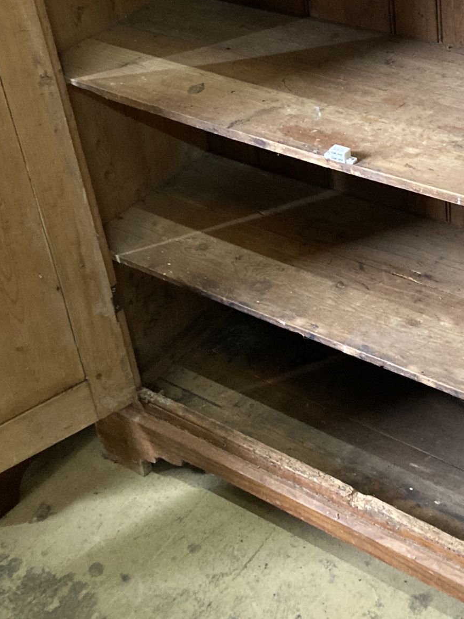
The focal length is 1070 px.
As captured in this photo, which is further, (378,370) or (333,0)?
(378,370)

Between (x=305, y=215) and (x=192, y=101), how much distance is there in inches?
16.0

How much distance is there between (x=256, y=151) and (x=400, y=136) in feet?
2.30

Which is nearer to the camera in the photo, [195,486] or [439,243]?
[439,243]

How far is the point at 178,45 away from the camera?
1826 millimetres

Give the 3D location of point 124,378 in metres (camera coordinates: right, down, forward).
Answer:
(-0.20, 0.13, 2.08)

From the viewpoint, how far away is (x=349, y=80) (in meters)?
1.64

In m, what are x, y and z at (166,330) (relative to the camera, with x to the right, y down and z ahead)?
(-0.13, 0.04, 2.24)

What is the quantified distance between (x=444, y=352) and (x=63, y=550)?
895 millimetres

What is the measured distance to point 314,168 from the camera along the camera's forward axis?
208 centimetres

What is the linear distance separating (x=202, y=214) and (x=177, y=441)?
43 cm

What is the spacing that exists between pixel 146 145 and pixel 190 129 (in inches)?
4.5

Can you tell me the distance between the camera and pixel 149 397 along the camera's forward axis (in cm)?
210

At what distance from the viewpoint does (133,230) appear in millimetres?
2020

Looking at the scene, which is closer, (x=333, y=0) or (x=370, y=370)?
(x=333, y=0)

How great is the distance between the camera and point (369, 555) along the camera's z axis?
1955mm

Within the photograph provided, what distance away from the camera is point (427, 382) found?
1596 mm

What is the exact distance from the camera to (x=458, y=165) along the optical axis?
4.51 feet

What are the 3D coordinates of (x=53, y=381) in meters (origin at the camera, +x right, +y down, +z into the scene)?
(-0.32, 0.13, 1.98)

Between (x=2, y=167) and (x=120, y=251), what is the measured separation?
12.4 inches

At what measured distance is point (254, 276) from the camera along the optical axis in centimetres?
188
